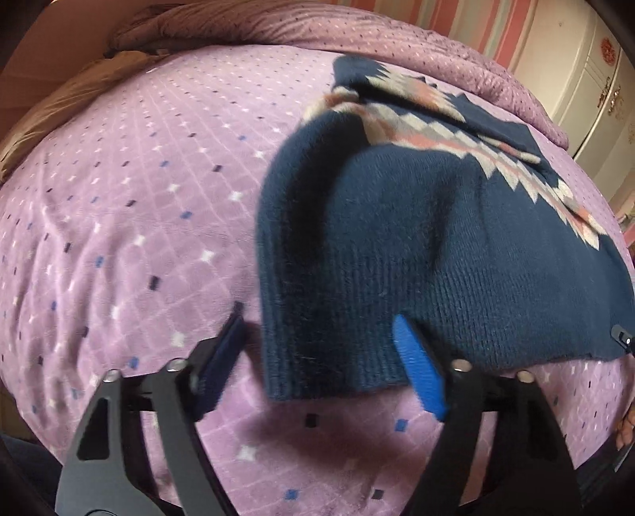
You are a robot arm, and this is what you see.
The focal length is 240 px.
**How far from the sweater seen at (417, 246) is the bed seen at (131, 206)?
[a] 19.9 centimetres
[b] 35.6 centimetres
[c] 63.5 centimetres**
a

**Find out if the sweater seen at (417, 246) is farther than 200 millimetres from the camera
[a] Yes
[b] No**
b

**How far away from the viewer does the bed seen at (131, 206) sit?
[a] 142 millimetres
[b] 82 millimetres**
a

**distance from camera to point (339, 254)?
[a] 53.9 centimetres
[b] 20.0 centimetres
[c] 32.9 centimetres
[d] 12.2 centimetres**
d

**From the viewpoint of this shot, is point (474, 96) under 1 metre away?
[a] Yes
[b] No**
a

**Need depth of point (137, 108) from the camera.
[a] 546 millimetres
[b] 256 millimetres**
b

